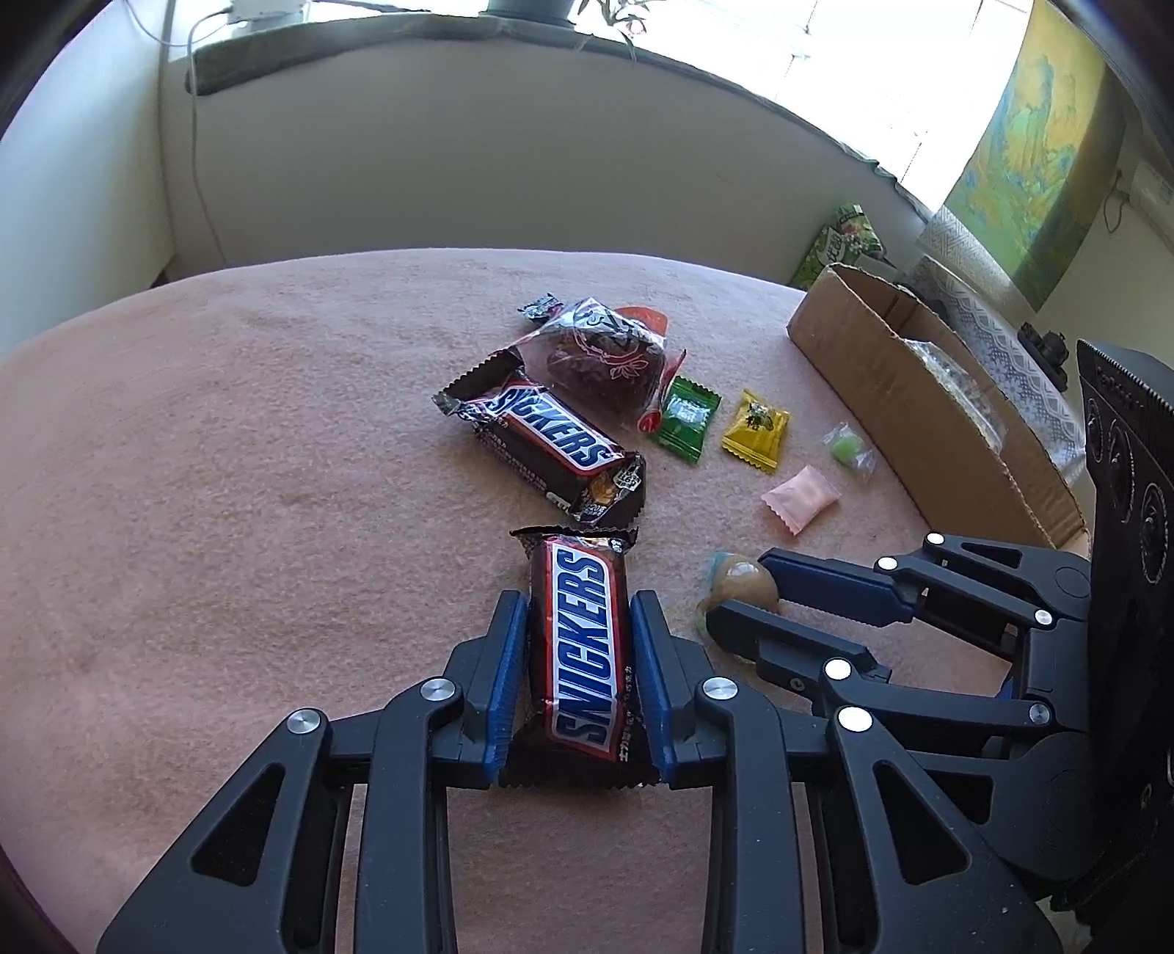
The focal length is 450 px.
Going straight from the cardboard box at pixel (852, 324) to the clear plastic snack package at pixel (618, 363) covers 6.4 in.
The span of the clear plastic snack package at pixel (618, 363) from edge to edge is 2.2 in.
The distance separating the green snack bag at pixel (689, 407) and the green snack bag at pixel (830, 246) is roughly 33.5 in.
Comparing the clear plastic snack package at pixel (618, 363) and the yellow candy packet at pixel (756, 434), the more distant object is the yellow candy packet.
